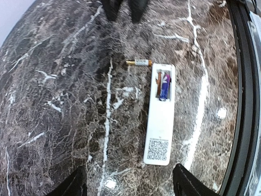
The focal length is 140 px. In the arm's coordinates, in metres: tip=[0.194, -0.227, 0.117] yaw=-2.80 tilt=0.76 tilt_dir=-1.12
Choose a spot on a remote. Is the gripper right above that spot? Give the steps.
Remote: pixel (160, 123)
Where the gripper would land: (137, 158)
Error right in the image ≈ 0.033 m
Error up in the image ≈ 0.049 m
Image right, in the arm's axes = (cos(yaw), sin(yaw)) = (cos(-2.80), sin(-2.80)) = (-0.942, -0.335)
Image up, in the arm's axes = (-sin(yaw), cos(yaw)) = (0.335, -0.942)
Move = error right × image right + error up × image up = 0.033 × (-0.942, -0.335) + 0.049 × (0.335, -0.942) = (-0.015, -0.057) m
Target = tip + move = (0.194, -0.227) + (-0.015, -0.057) = (0.179, -0.284) m
Distance to move = √((-0.015)² + (-0.057)²) = 0.059 m
Lined up (within 0.02 m)? 0.059 ≥ 0.02, so no
